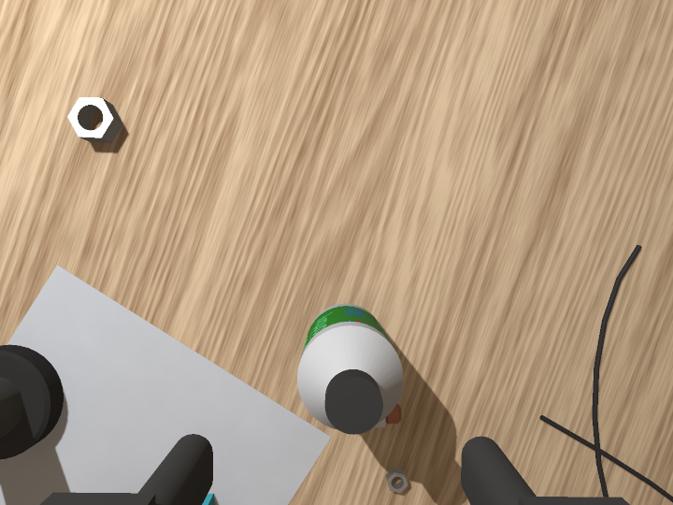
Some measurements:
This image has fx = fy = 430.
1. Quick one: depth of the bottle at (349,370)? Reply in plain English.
I'd estimate 23.2 cm.
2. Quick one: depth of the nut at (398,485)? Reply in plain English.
I'd estimate 36.8 cm.
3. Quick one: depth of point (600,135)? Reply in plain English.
I'd estimate 37.0 cm.
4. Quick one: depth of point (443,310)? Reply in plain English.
I'd estimate 37.1 cm.
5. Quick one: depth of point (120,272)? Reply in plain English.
I'd estimate 36.7 cm.
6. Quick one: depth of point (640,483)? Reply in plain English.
I'd estimate 37.4 cm.
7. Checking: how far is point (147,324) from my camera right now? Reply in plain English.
Somewhere near 36.8 cm.
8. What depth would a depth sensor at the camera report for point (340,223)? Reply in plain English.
The depth is 36.9 cm.
